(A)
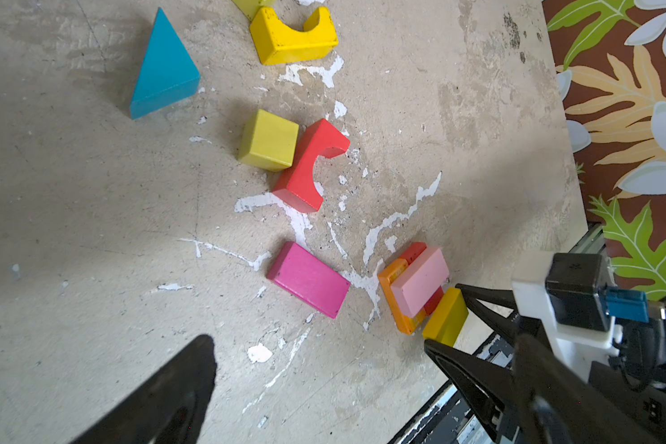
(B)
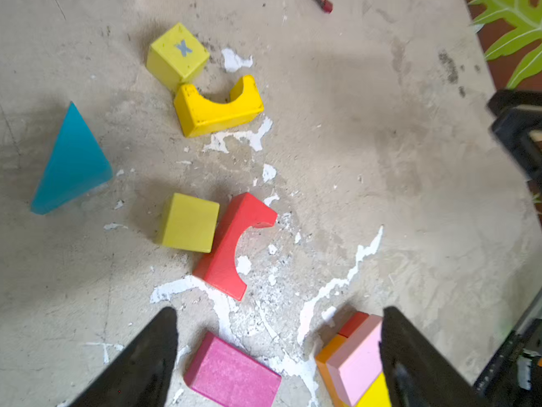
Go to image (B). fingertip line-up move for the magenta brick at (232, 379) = left 1.1 inches and down 4.2 inches
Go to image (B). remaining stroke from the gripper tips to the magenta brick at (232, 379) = 1.7 inches
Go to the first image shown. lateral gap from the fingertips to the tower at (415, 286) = right 1.9 inches
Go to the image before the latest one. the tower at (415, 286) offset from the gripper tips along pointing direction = 5.5 inches
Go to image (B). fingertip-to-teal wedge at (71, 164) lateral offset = left 4.3 inches
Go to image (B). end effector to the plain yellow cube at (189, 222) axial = 3.1 inches
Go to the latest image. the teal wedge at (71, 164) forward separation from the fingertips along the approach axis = 2.8 inches
